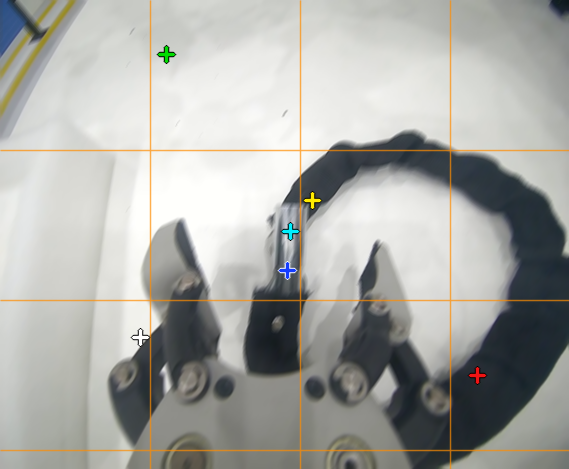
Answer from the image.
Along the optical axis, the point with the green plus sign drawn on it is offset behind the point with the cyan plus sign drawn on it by 0.113 m.
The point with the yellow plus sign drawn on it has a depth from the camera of 0.142 m.
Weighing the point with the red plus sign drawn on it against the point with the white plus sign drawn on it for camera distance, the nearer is the point with the red plus sign drawn on it.
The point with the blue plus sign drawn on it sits 0.115 m from the camera.
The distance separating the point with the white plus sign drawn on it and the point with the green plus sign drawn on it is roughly 0.288 m.
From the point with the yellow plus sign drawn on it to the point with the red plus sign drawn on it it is 0.141 m.
